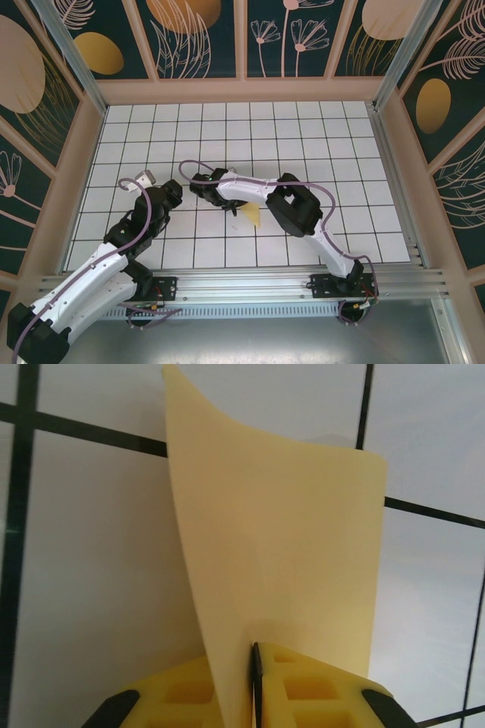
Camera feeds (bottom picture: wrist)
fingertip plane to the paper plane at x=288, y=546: 0.9 in
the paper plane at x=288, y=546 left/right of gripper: right
